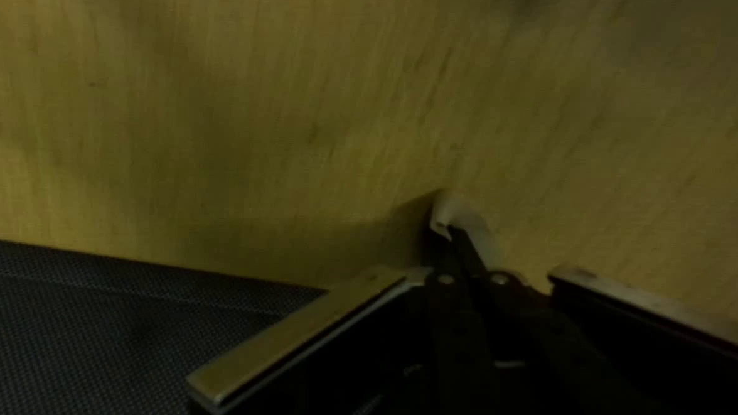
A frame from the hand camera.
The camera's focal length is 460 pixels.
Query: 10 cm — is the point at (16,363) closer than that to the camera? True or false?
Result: False.
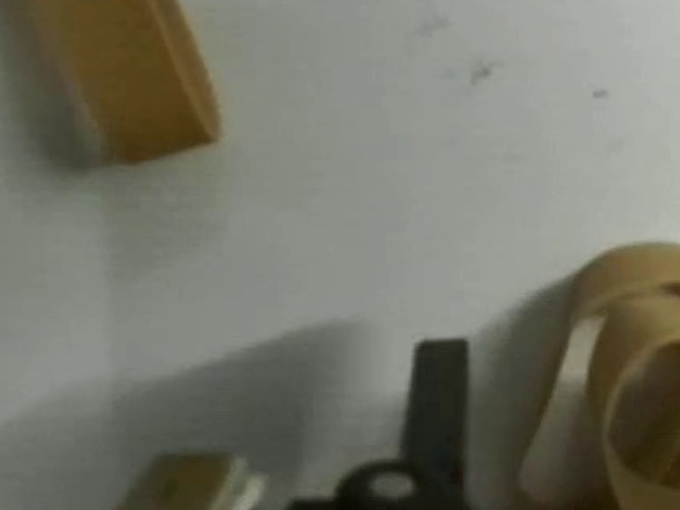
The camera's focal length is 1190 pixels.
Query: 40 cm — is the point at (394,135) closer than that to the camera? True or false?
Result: True.
